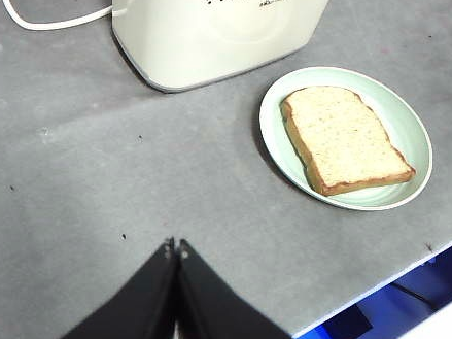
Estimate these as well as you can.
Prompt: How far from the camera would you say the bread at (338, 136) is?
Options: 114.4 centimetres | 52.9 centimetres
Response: 52.9 centimetres

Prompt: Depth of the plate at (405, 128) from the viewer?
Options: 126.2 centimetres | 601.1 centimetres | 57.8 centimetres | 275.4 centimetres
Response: 57.8 centimetres

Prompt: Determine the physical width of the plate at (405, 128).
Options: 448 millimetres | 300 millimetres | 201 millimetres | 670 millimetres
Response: 201 millimetres

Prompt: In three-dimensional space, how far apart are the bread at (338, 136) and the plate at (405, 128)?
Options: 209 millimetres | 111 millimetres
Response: 111 millimetres

